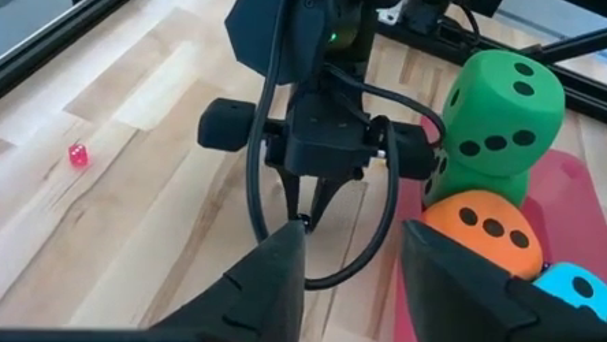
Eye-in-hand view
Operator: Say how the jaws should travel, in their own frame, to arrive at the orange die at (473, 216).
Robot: 116 millimetres right / 109 millimetres down / 222 millimetres forward
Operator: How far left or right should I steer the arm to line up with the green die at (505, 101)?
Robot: 128 millimetres right
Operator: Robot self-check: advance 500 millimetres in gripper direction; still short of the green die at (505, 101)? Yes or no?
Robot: no
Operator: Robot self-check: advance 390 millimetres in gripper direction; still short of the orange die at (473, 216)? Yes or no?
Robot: no
